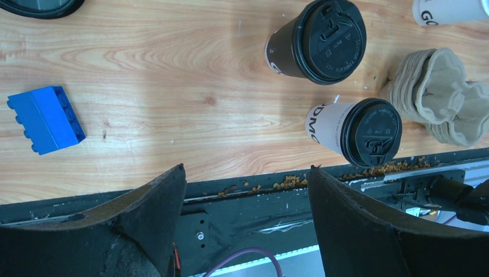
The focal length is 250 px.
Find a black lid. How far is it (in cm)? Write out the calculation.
Location: (372, 126)
Opposite edges: (366, 166), (377, 99)
Apparent size = √((377 − 366)² + (166 − 99)²) = 68 px
True size ≈ 8.4 cm
Distance from the camera = focal length × true size ÷ apparent size = 250 × 8.4 ÷ 68 = 30.9 cm
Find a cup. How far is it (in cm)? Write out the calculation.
Location: (315, 48)
Opposite edges: (297, 17), (346, 77)
Apparent size = √((346 − 297)² + (77 − 17)²) = 77 px
True size ≈ 8.2 cm
Distance from the camera = focal length × true size ÷ apparent size = 250 × 8.2 ÷ 77 = 26.6 cm
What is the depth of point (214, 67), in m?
0.336
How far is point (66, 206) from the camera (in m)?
0.310
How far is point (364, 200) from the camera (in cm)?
9.4
